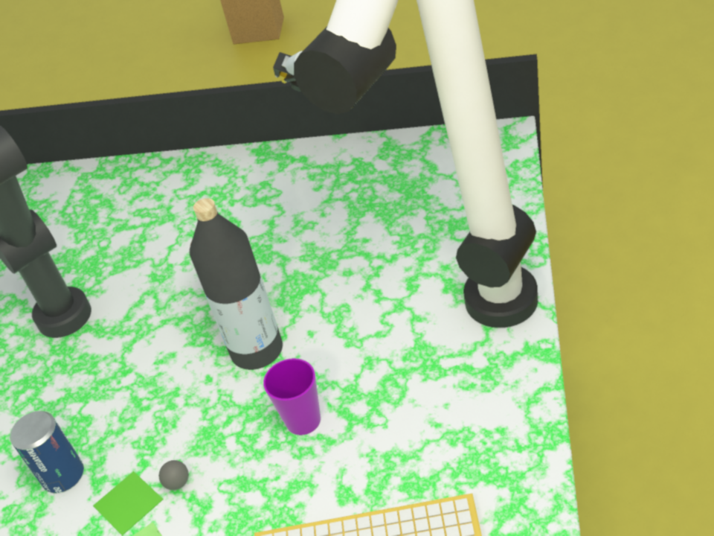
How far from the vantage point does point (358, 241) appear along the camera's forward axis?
171.3 centimetres

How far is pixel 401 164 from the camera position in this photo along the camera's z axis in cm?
184.4

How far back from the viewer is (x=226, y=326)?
1.476 m

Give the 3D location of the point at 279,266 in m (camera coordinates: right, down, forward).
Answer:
(-0.136, -0.003, 1.702)

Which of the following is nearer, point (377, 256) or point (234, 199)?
point (377, 256)

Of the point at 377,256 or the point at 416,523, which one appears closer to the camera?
the point at 416,523

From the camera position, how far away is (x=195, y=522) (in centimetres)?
136.1

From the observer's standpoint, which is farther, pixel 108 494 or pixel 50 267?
pixel 50 267

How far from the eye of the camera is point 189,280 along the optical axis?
1.715m

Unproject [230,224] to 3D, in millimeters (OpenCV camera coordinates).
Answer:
(-181, -62, 1389)

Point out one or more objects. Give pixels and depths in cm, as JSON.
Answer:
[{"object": "bottle", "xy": [234, 289], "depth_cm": 141.7}, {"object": "tile", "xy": [128, 502], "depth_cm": 140.0}]

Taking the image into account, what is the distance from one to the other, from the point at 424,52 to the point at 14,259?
223.1cm

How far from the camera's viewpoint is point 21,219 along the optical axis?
148.2 centimetres

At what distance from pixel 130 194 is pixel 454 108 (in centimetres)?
86.7

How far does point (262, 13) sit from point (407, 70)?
1932mm

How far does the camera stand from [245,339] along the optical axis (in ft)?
4.895

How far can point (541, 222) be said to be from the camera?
1.671 metres

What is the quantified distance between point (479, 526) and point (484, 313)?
0.357 m
